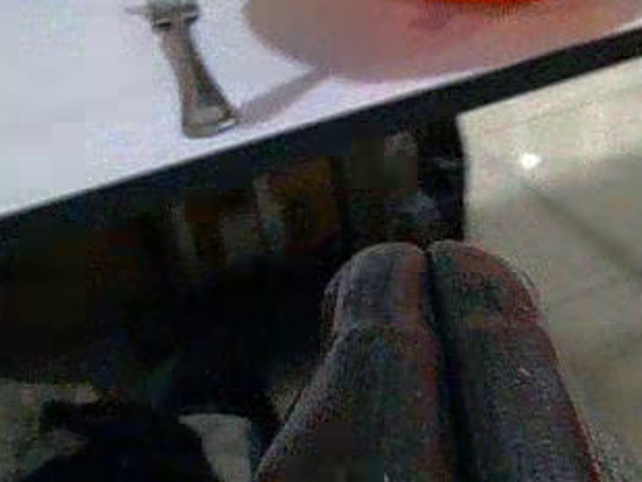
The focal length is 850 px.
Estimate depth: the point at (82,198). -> It's about 28.6 centimeters away.
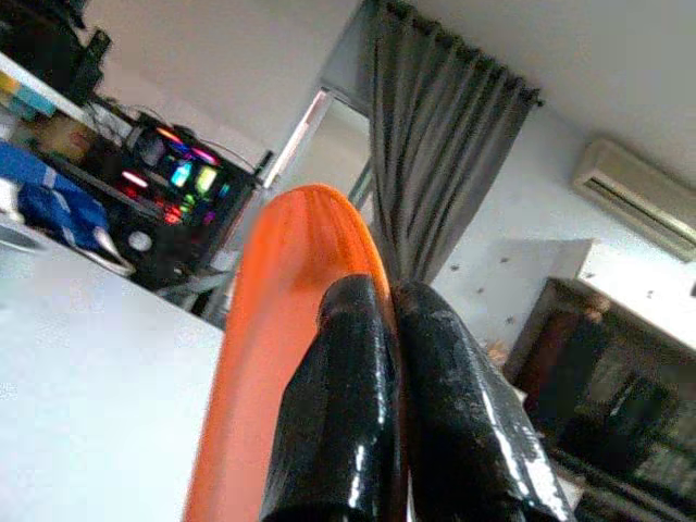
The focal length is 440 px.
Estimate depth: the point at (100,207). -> It's about 106.7 centimeters away.
